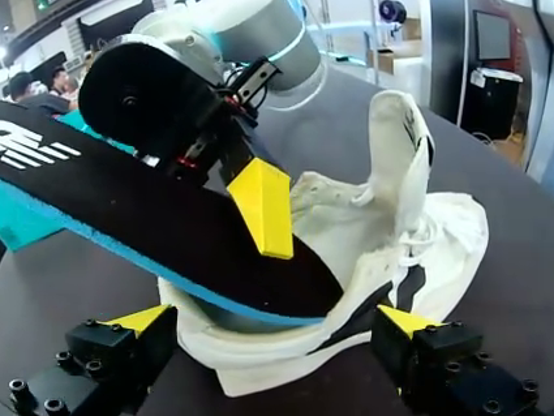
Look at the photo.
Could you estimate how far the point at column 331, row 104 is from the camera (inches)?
Roughly 22.8 in
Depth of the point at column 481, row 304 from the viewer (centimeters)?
Roughly 19.4 cm
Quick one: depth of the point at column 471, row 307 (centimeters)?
Roughly 19.6 cm
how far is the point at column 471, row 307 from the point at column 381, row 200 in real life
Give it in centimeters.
Roughly 14.5 cm
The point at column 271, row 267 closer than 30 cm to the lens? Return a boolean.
True
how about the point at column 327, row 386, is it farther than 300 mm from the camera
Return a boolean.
False
